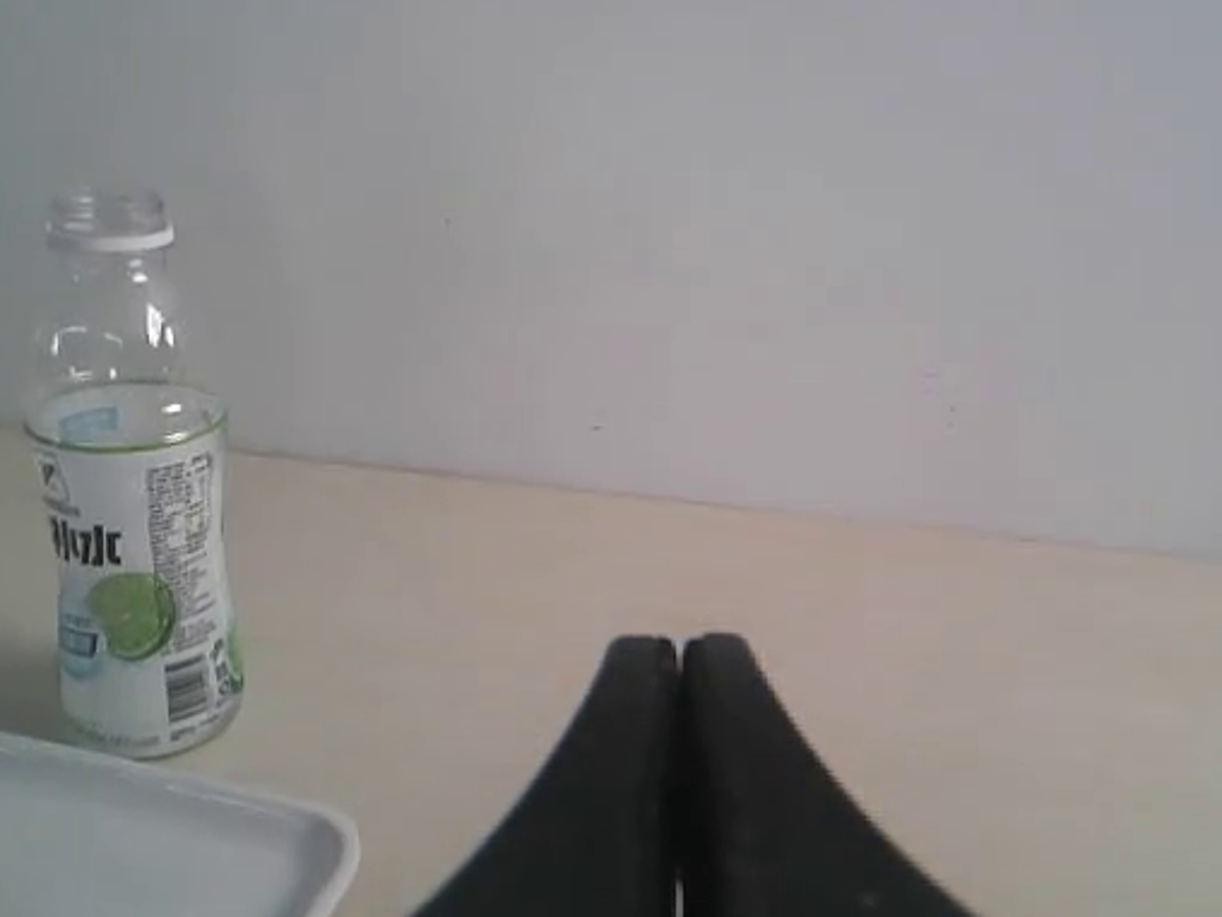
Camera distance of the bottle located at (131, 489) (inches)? 17.1 in
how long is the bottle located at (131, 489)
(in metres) 0.220 m
